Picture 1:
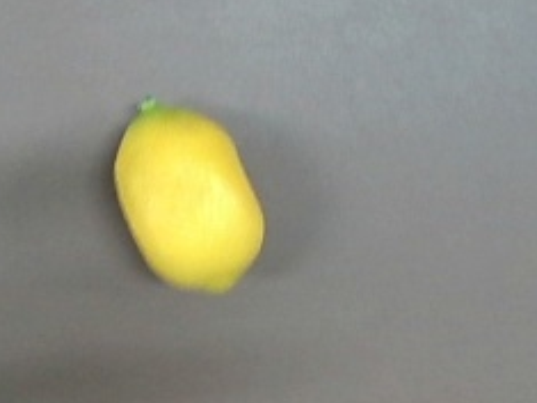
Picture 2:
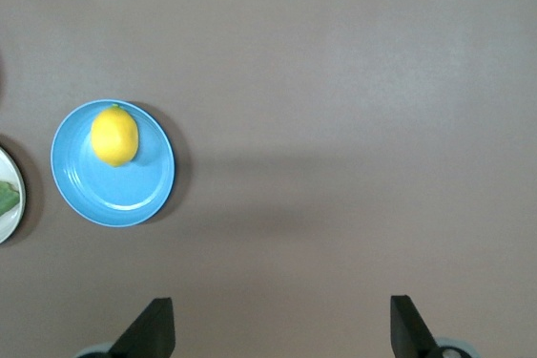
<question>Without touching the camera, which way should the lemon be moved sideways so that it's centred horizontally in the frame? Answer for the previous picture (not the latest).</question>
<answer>right</answer>
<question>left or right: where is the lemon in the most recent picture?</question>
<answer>left</answer>
